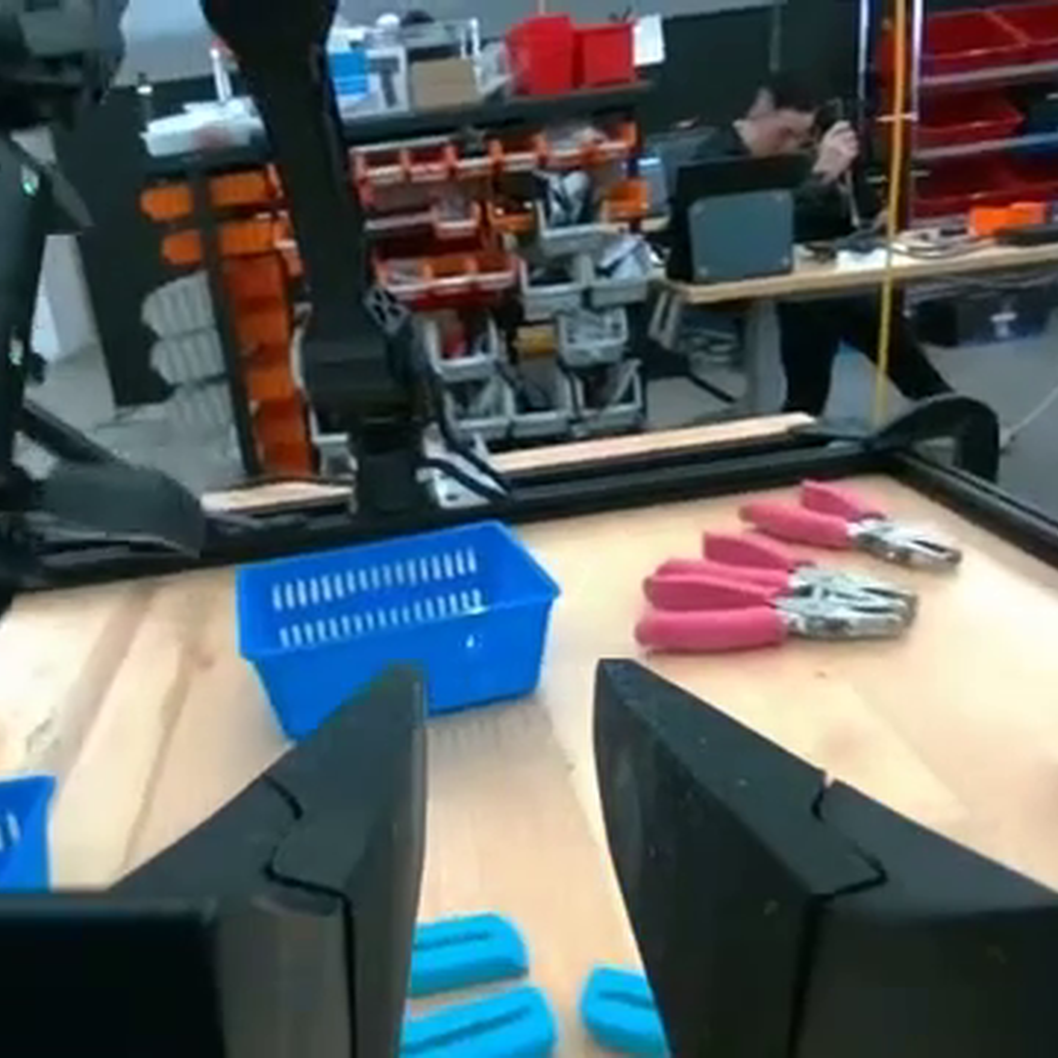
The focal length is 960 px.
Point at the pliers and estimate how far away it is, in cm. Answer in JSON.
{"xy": [839, 524], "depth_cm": 58.4}
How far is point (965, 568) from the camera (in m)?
0.538
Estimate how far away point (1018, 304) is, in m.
3.623
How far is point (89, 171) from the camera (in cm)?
351.9
